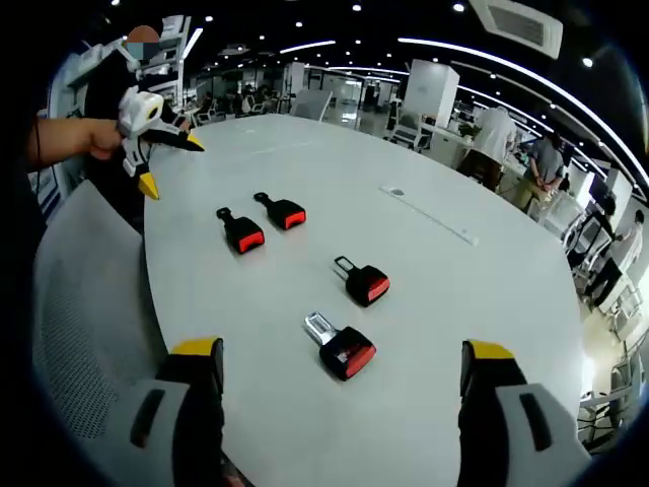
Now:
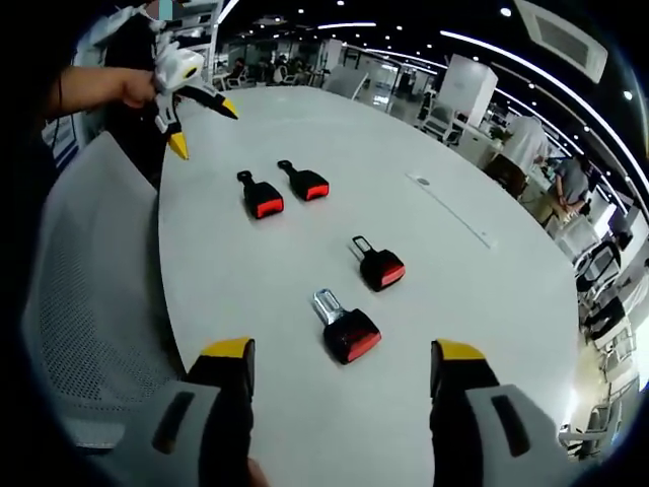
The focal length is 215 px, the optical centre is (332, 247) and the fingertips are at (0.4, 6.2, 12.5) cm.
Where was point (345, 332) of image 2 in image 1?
[340, 349]
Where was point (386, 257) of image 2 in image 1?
[370, 272]
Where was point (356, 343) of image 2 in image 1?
[352, 359]
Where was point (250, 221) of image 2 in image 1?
[234, 257]
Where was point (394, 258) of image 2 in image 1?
[378, 272]
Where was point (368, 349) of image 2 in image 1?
[365, 363]
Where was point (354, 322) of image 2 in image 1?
[347, 339]
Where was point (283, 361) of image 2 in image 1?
[284, 385]
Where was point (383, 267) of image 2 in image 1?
[368, 282]
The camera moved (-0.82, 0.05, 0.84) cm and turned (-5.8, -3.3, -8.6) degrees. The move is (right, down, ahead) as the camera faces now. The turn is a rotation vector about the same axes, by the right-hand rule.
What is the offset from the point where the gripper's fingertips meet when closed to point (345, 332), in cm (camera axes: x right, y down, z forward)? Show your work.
In image 1: (340, 349)
Lens distortion: small
Corrected for the turn = (340, 349) rotated by (5.8, 3.3, 8.6) degrees = (339, 325)
Disparity in y = 325 - 332 = -7 px, too small to triangulate
Estimated depth: about 20.4 cm
Right of the camera: about 1.3 cm
Down from the camera: about 8.5 cm
From the fingertips = (right, down, depth) - fingertips = (1.3, 8.5, 20.4) - (0.4, 6.2, 12.5) = (0.9, 2.3, 7.9) cm
Would the fingertips close on that exact spot? no
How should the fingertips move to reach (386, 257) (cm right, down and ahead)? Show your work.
In image 1: (370, 272)
Lens distortion: small
Corrected for the turn = (370, 272) rotated by (5.8, 3.3, 8.6) degrees = (380, 257)
Disparity in x = 380 - 386 = -6 px, too small to triangulate
Estimated depth: about 27.8 cm
Right of the camera: about 7.2 cm
Down from the camera: about 1.3 cm
From the fingertips = (right, down, depth) - fingertips = (7.2, 1.3, 27.8) - (0.4, 6.2, 12.5) = (6.8, -4.9, 15.3) cm
Would the fingertips close on that exact spot? no
